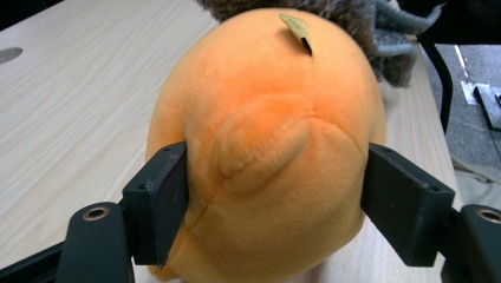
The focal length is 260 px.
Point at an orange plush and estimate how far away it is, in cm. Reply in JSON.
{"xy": [273, 110], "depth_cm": 7.6}
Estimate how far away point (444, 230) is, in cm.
6.4
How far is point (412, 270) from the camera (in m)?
0.130
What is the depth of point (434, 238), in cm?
6.7
